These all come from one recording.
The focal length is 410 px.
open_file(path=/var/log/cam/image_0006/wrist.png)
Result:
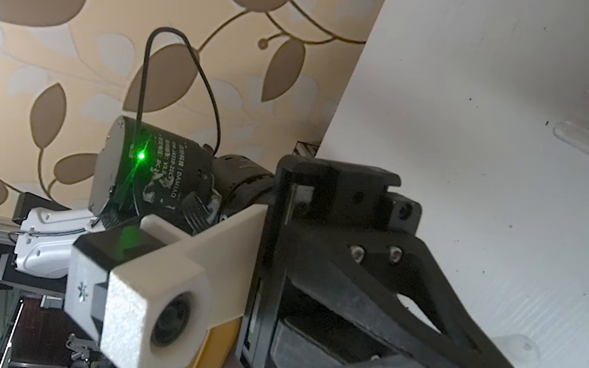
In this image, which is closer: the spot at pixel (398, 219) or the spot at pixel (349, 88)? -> The spot at pixel (398, 219)
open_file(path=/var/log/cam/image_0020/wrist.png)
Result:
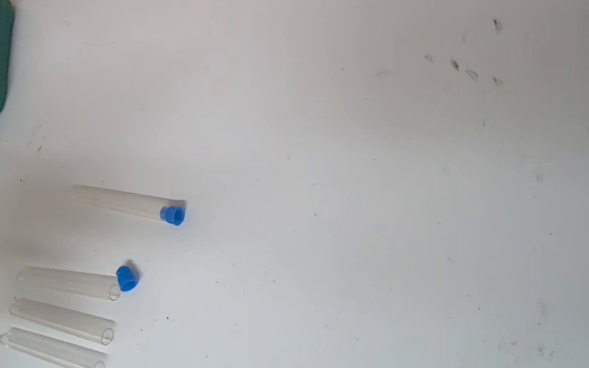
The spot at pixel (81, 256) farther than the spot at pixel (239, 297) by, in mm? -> Approx. 66 millimeters
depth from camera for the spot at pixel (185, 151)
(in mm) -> Approx. 402 millimeters
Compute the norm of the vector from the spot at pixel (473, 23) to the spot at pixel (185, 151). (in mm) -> Approx. 261 millimeters
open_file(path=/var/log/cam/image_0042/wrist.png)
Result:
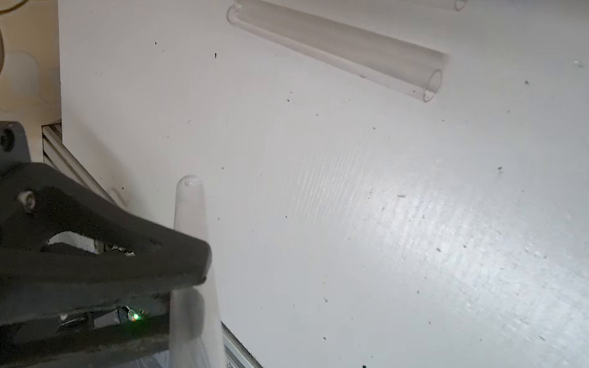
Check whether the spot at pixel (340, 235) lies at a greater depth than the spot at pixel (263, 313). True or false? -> False
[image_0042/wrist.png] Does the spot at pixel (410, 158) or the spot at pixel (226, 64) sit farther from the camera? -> The spot at pixel (226, 64)
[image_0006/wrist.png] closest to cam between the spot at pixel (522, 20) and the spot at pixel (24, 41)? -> The spot at pixel (522, 20)
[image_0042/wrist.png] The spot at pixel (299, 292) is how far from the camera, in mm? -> Approx. 297 millimeters
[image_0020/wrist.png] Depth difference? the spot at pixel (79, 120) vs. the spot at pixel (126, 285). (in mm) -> Approx. 88 millimeters
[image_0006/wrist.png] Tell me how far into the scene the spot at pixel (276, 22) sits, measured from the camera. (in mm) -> Approx. 656 millimeters
